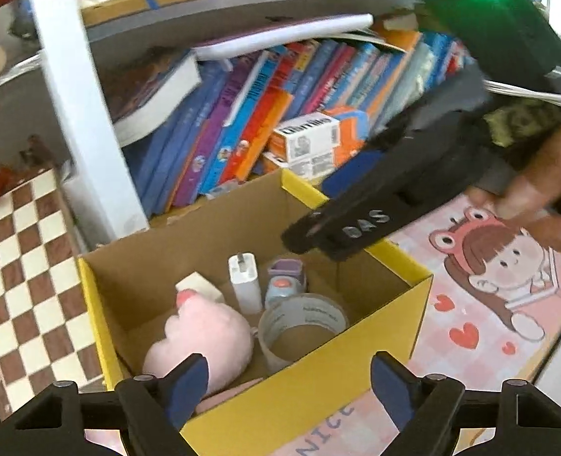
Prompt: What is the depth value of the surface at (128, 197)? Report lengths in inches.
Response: 14.5

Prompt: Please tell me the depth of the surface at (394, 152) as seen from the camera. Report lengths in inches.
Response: 6.0

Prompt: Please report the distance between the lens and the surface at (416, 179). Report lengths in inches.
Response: 5.0

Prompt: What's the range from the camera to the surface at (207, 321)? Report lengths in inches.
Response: 11.6

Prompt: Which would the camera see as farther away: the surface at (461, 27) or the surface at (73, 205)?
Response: surface at (73, 205)

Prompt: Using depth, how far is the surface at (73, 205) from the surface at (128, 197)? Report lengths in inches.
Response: 4.3

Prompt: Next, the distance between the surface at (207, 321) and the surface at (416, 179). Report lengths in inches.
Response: 8.8

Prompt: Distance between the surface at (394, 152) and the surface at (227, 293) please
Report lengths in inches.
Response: 12.3

